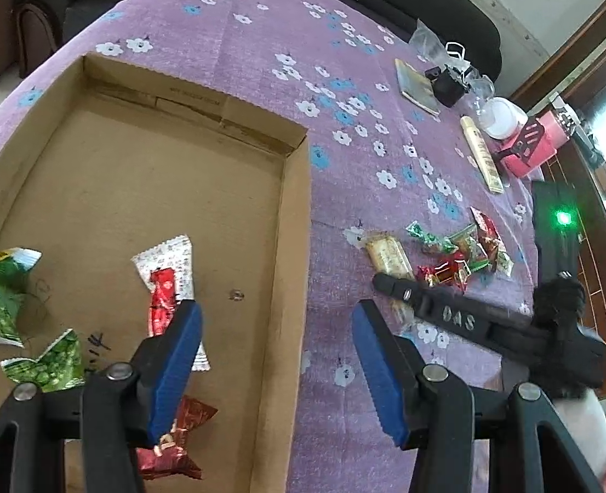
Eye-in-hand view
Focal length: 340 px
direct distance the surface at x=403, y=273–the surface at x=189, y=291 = 0.191 m
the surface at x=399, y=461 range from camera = 0.224 m
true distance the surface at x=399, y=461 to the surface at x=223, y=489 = 0.142 m
